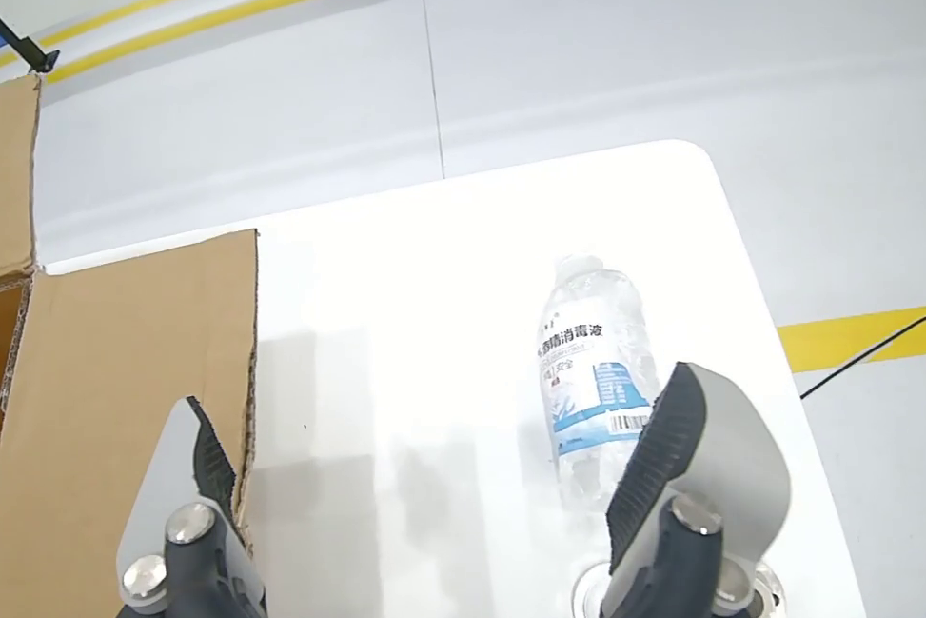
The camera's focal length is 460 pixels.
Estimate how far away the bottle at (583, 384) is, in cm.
26.7
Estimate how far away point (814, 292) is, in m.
0.869
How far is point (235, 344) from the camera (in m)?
0.189
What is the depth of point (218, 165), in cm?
134.8
